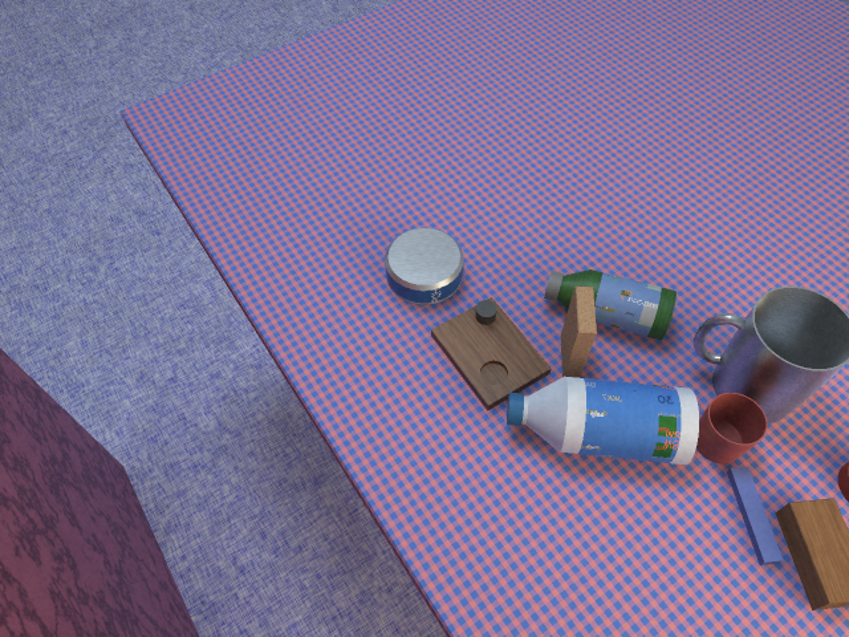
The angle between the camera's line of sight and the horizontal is 57°.
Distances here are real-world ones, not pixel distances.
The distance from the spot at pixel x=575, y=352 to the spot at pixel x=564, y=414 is 7.1 centimetres.
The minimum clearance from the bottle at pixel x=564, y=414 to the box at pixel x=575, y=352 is 2.0 centimetres.
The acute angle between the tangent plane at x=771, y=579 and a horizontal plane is 0°.
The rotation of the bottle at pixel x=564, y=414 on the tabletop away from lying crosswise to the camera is 7°.
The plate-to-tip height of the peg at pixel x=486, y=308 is 1.4 centimetres.
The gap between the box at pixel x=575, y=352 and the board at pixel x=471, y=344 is 1.2 centimetres.
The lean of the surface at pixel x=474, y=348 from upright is 90°.
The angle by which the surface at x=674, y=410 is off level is 5°.
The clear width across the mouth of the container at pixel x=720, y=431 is 4.8 centimetres.
